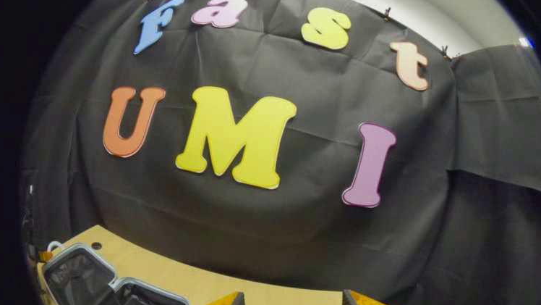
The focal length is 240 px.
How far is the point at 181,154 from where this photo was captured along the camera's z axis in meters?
0.76

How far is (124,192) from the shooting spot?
0.72 metres

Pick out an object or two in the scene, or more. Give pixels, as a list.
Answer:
- suitcase lid [77, 280]

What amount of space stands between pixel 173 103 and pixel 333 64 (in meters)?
0.57

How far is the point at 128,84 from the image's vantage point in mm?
698

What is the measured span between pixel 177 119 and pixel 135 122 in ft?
0.49

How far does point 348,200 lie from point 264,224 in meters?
0.31

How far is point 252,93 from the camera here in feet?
2.60

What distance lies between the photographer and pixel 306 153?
792mm

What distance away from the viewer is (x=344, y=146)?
788mm

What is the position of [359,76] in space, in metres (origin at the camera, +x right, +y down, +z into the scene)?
(0.309, -0.335, 0.805)

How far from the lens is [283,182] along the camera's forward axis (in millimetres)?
781

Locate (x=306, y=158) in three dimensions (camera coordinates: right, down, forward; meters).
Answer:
(0.119, 0.019, 0.792)

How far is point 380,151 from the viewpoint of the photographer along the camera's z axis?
79.0cm

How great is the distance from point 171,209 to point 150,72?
1.854ft
